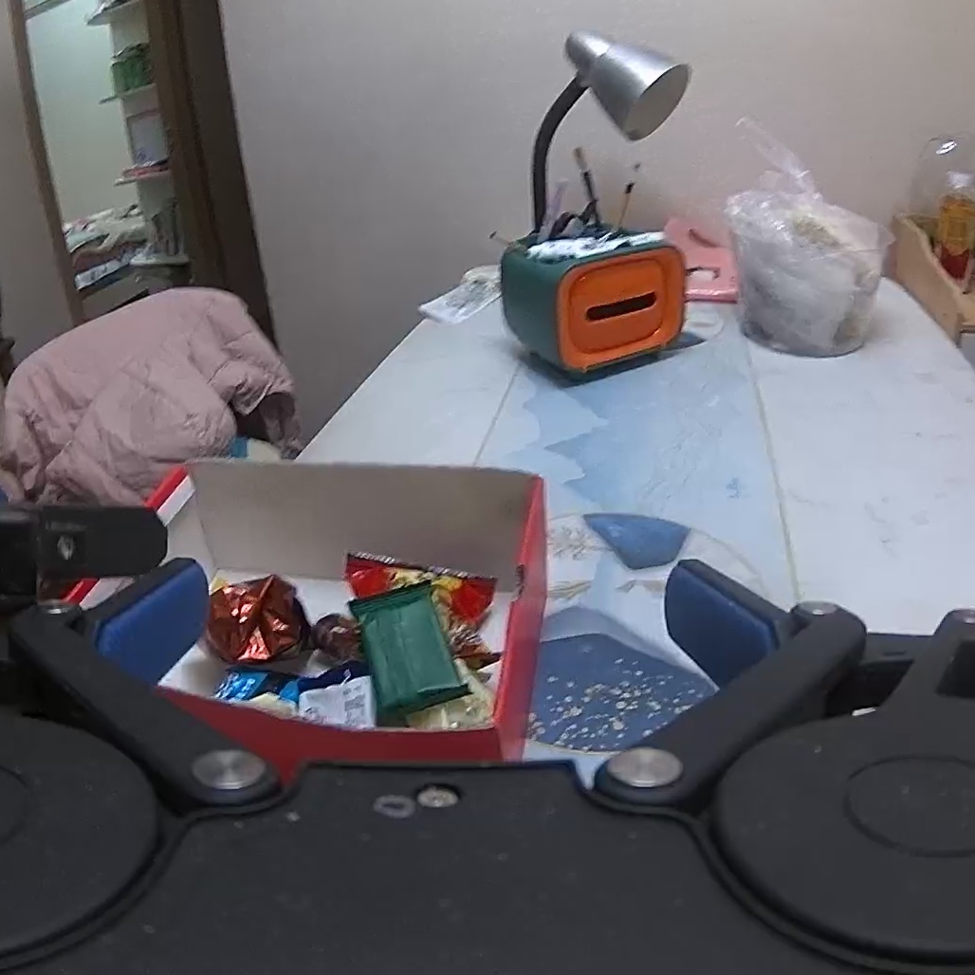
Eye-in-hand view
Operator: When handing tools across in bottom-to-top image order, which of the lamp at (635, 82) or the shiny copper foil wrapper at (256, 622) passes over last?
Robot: the lamp
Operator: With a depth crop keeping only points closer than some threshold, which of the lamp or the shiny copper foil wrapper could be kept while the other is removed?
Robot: the shiny copper foil wrapper
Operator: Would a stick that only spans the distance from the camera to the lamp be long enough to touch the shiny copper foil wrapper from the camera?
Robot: yes
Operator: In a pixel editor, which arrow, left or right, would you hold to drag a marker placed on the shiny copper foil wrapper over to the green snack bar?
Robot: right
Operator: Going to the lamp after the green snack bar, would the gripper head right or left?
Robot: right
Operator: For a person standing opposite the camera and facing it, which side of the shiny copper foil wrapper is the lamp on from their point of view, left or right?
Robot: left
